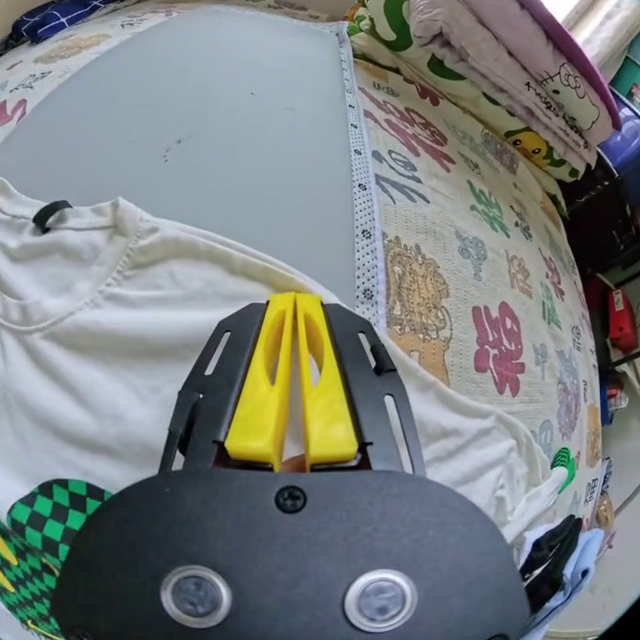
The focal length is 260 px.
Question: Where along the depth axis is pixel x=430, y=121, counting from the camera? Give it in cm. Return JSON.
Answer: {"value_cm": 68.8}

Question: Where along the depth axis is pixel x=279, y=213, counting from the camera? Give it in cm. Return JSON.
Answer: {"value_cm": 31.5}

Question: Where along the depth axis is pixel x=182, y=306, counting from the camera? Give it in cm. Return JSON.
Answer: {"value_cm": 23.7}

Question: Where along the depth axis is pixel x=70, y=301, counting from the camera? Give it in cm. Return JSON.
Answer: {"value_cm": 18.3}

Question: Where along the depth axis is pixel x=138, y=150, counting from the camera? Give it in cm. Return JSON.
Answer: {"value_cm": 25.8}

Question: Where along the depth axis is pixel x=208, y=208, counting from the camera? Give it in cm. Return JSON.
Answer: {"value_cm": 27.5}

